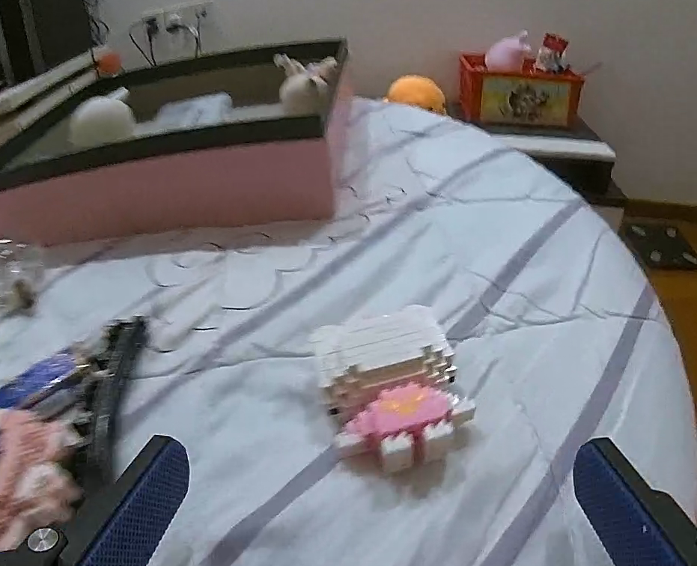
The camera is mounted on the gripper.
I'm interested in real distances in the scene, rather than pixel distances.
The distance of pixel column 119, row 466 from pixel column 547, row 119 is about 126 centimeters.
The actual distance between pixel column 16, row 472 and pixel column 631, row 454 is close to 19 centimeters.
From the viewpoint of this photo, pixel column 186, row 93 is 41 centimeters away.
